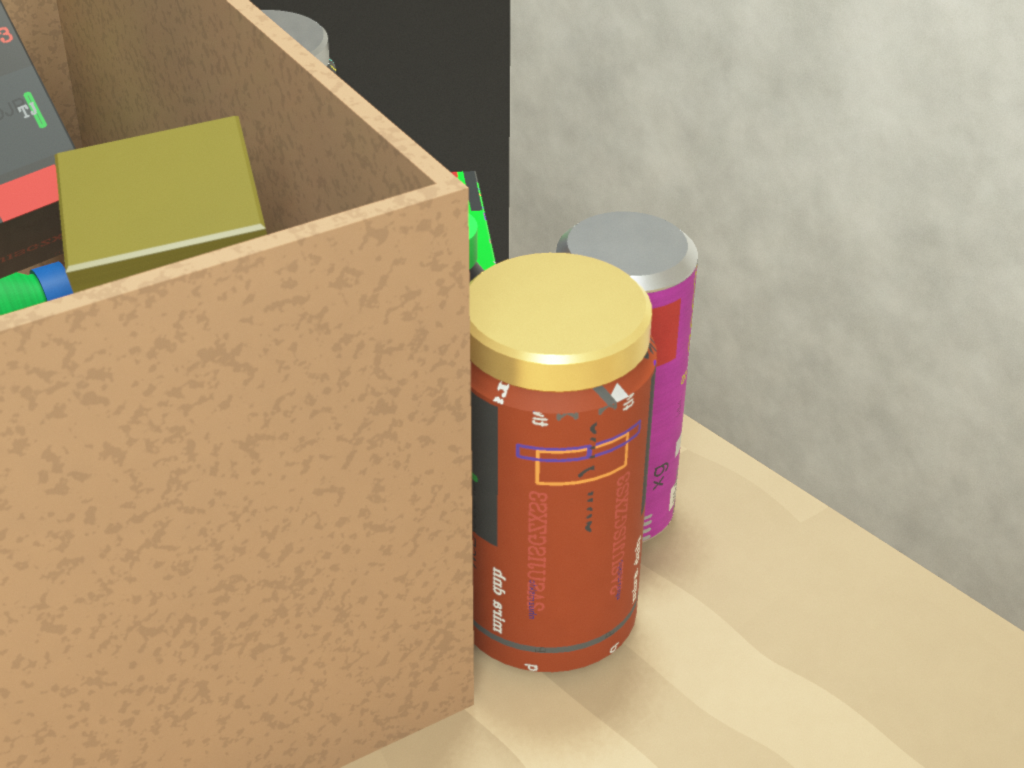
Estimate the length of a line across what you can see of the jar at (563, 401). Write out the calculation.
Physical size ≈ 15.6 cm
Opposite edges: (562, 253), (566, 670)
Size in pixels = √((566 - 562)² + (670 - 253)²) = 417 px
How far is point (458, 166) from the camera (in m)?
2.309
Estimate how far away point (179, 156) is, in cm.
47.6
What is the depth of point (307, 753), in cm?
54.5
